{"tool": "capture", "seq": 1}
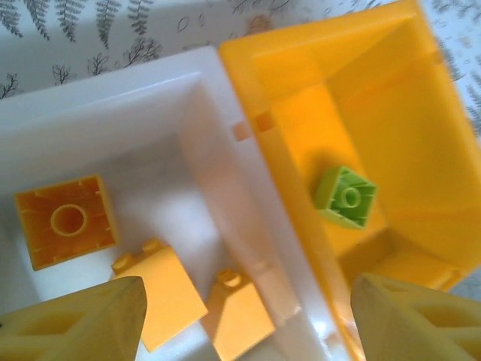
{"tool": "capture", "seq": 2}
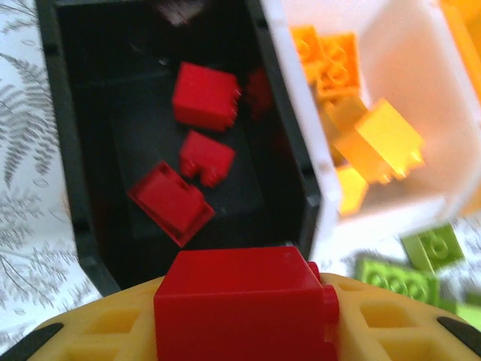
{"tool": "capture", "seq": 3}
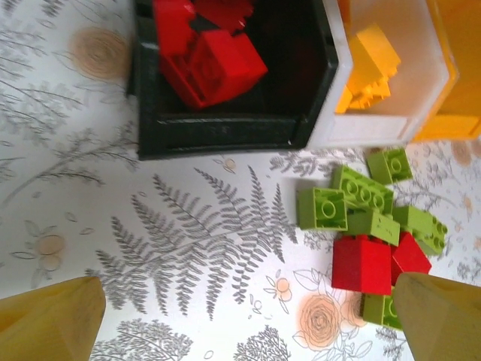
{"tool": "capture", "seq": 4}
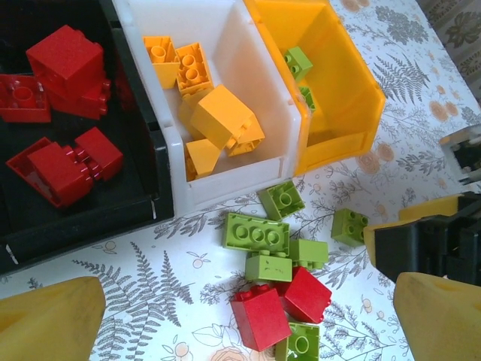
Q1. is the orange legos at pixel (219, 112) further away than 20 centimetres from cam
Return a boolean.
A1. True

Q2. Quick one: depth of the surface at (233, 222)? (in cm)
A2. 27.3 centimetres.

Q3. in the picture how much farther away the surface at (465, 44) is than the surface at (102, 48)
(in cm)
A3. 37.7 centimetres.

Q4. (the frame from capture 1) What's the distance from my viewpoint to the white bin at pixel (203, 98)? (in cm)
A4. 11.6 centimetres.

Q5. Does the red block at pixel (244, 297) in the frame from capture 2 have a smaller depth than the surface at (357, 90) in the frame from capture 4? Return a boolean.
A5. True

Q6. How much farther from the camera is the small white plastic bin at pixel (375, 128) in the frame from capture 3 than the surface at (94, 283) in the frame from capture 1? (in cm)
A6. 8.8 centimetres.

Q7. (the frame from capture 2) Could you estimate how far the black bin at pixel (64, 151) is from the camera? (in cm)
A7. 13.6 centimetres.

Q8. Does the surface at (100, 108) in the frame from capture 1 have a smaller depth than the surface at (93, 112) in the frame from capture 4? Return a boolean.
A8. True

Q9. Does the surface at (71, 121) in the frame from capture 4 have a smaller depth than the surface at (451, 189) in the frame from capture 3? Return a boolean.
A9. True

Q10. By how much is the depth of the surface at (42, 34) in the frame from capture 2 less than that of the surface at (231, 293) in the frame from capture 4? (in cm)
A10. 11.4 centimetres.

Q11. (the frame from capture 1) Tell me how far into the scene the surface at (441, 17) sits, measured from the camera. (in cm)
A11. 27.6 centimetres.

